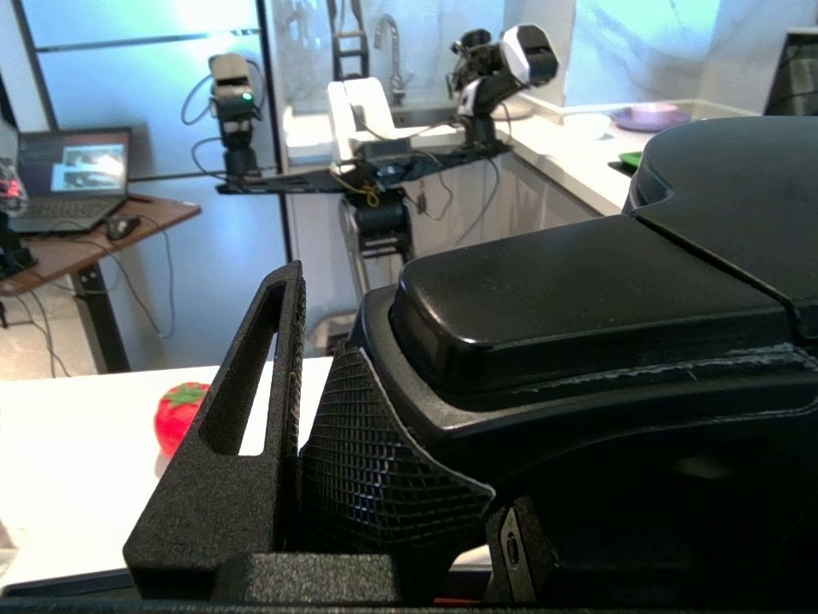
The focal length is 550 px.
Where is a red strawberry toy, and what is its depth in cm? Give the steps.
Location: (180, 403)
Edges: (159, 442), (191, 382)
Span in pixels = √((191 − 159)² + (442 − 382)²) = 68 px
True span ≈ 6.2 cm
Distance = focal length × true span ÷ span in pixels = 550 × 6.2 ÷ 68 = 50.1 cm
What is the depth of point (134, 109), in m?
1.55
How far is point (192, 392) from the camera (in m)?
0.52
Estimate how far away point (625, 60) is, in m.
1.43
